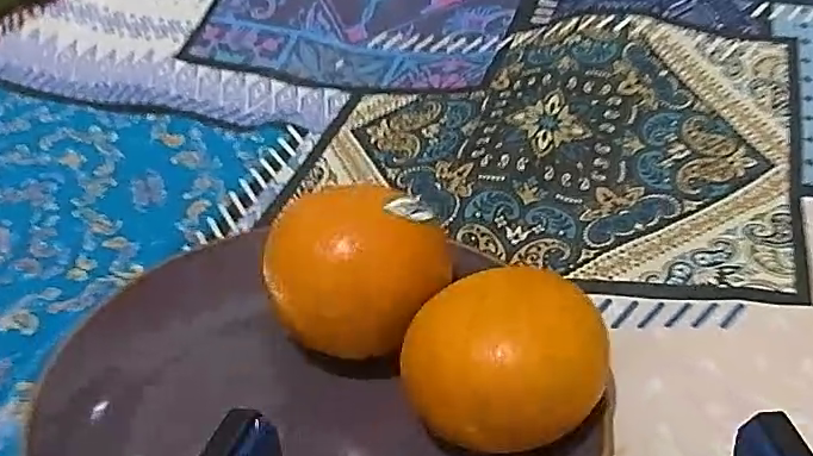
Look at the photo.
| true width of the orange at x=508, y=357 | 6.1 cm |
| closer to viewer the orange at x=508, y=357 vs the patchwork cloth at x=759, y=116 | the orange |
